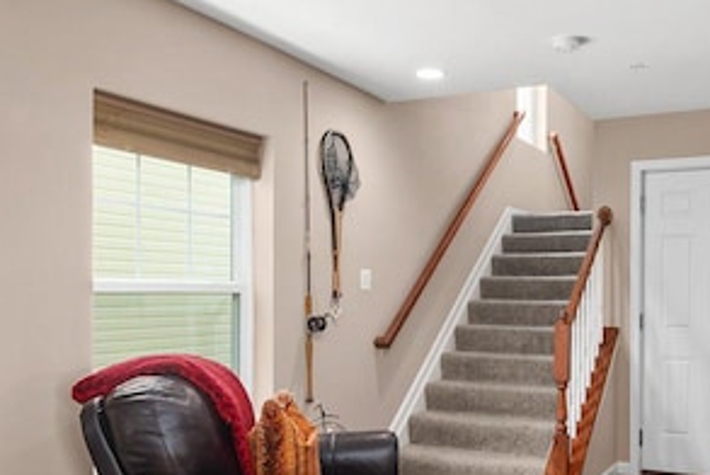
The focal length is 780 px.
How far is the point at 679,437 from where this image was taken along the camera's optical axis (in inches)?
185

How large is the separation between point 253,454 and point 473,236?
11.6 ft

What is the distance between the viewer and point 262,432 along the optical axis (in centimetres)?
246

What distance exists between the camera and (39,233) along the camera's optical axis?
265 centimetres

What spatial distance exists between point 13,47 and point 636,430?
405 cm

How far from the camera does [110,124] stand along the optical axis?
2923 millimetres

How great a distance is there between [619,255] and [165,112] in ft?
10.1

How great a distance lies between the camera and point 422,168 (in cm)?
500

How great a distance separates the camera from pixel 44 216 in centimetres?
267

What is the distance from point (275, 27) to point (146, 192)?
0.89m

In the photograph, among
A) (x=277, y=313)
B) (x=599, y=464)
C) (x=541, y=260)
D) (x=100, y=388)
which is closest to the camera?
(x=100, y=388)

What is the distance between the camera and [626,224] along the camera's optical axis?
4.93m

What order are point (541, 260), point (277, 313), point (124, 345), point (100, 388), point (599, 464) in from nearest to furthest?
point (100, 388) → point (124, 345) → point (277, 313) → point (599, 464) → point (541, 260)

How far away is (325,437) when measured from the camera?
8.95ft

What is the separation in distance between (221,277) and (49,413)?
3.56 ft

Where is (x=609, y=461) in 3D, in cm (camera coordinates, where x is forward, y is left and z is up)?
(464, -158, -138)

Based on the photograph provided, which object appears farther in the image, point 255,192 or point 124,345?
point 255,192

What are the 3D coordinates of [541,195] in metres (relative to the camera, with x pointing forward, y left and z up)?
(7.01, -1.69, 0.37)

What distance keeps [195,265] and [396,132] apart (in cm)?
177

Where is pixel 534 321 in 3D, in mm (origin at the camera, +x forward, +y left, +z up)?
(5252, -1233, -575)

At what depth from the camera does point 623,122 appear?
5013mm

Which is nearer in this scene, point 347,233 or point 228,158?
point 228,158

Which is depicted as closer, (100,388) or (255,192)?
(100,388)
